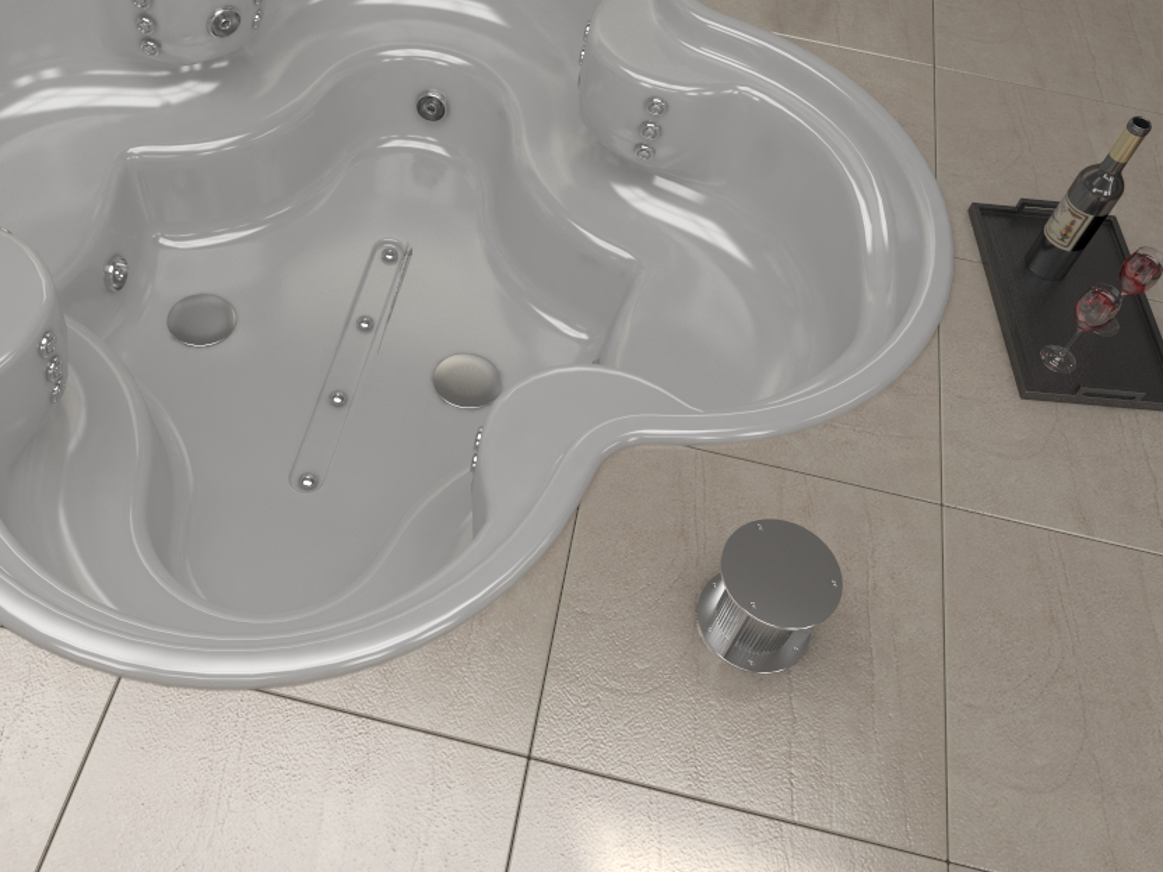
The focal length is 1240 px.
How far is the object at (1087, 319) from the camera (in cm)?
185.5
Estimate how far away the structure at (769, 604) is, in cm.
155.8
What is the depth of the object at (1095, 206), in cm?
191.8
